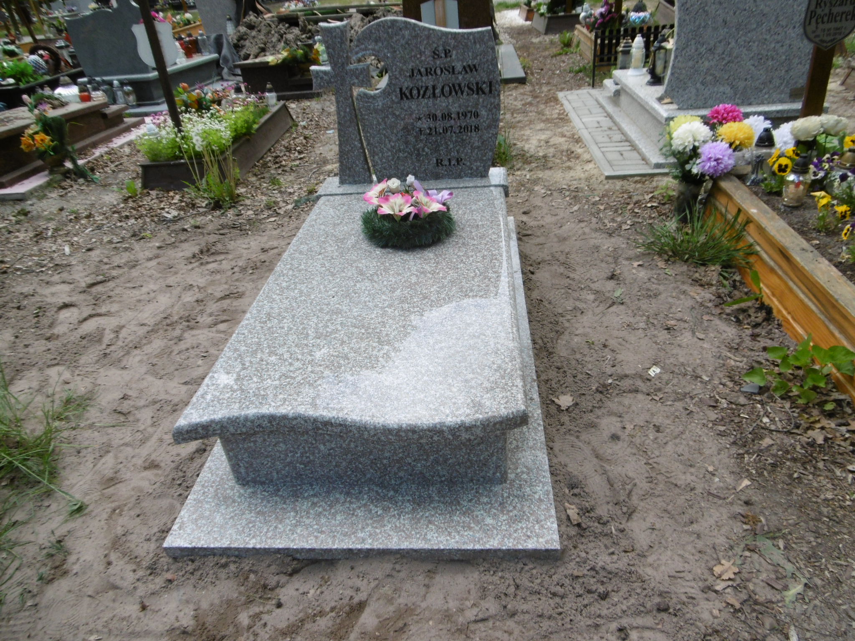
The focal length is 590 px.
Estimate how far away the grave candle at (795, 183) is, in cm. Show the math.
Edges: (804, 153), (791, 207)
True size ≈ 23.2 cm
Size in the image = sqrt((804 - 791)^2 + (207 - 153)^2) = 56 px
Distance from the camera = focal length * true size / size in the image = 590 * 23.2 / 56 = 244.4 cm
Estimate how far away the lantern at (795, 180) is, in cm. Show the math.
Edges: (804, 153), (790, 206)
True size ≈ 23.0 cm
Size in the image = sqrt((804 - 790)^2 + (206 - 153)^2) = 55 px
Distance from the camera = focal length * true size / size in the image = 590 * 23.0 / 55 = 246.7 cm
